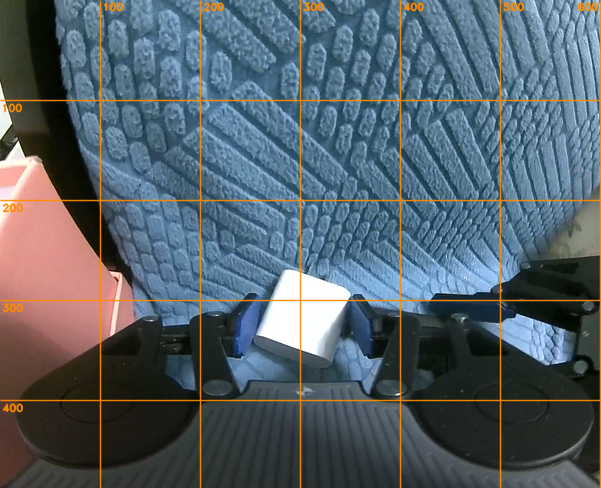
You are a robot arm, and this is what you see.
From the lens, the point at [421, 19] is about 7.4 cm away.
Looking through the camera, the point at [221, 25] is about 6.8 cm away.
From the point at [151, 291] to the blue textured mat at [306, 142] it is 11.1 cm.
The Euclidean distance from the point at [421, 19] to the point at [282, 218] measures 10.5 cm.
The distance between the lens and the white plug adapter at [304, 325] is 14.7 cm.
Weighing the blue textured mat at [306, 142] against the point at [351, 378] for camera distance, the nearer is the blue textured mat at [306, 142].
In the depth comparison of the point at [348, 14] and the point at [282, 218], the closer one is the point at [348, 14].
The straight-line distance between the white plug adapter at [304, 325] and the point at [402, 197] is 8.3 cm.
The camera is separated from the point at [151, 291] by 14.4 cm.
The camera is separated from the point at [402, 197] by 14.4 cm.
